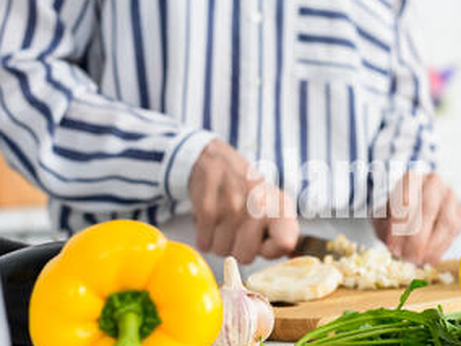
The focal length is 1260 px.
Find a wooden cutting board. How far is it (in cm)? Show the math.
Location: (359, 301)
Endpoints: (275, 320), (458, 288)
Size in pixels = √((458 - 275)² + (320 - 288)²) = 186 px
Physical size ≈ 11.4 cm
Distance = focal length × physical size / size in pixels = 1260 × 11.4 / 186 = 77.2 cm
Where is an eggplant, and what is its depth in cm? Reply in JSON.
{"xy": [20, 281], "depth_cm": 69.6}
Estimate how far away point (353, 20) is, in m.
1.153
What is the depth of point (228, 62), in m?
1.093
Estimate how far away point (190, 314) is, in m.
0.588
